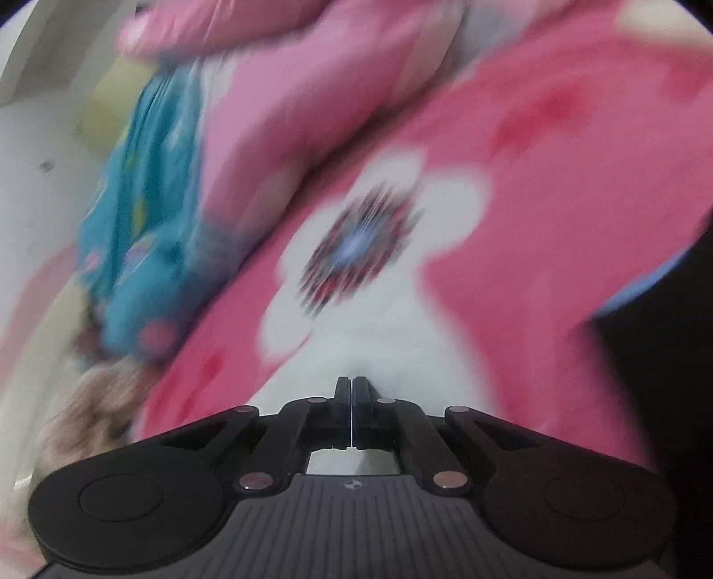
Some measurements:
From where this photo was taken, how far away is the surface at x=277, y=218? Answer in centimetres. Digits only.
44.1
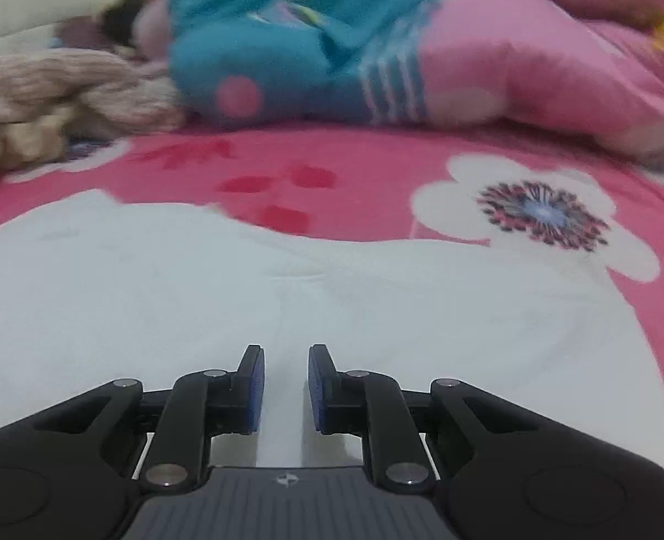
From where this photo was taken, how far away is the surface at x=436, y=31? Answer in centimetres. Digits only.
44.1
